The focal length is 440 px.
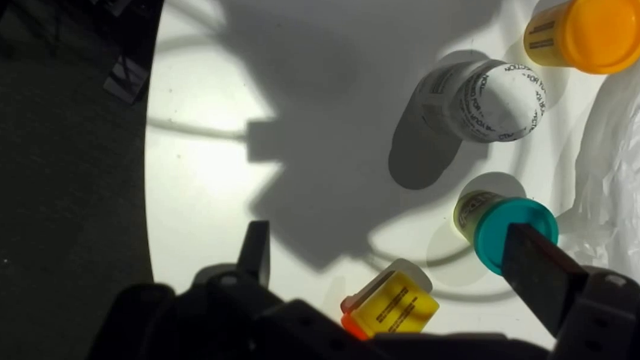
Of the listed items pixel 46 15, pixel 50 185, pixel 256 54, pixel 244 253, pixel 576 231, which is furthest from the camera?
pixel 50 185

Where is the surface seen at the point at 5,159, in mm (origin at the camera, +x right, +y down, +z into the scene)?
(-734, -49, 1004)

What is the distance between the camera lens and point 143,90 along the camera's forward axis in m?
1.01

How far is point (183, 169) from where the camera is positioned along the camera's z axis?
0.990 ft

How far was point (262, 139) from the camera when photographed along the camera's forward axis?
30.3cm

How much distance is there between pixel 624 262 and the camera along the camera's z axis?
0.28 m

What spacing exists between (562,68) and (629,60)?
5.6 cm

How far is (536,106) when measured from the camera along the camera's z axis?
0.751ft

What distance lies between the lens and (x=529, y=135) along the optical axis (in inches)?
12.66

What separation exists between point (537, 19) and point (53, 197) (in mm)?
1089

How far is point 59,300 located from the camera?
1093 mm

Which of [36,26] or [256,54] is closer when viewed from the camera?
[256,54]

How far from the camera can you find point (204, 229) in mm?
312

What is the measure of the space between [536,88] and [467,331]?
8.12 inches

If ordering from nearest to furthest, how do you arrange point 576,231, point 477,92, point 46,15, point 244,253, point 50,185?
point 244,253 → point 477,92 → point 576,231 → point 46,15 → point 50,185

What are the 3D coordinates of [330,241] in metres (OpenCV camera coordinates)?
(0.007, 0.045, 0.324)

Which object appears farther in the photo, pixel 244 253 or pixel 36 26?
pixel 36 26

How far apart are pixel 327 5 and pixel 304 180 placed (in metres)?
0.12

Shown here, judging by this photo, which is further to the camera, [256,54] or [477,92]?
[256,54]

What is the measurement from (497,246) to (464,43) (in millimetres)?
138

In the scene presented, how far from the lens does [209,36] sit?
0.937ft

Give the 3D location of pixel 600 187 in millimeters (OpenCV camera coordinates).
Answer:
(184, 5, 296)

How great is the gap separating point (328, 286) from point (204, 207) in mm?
109
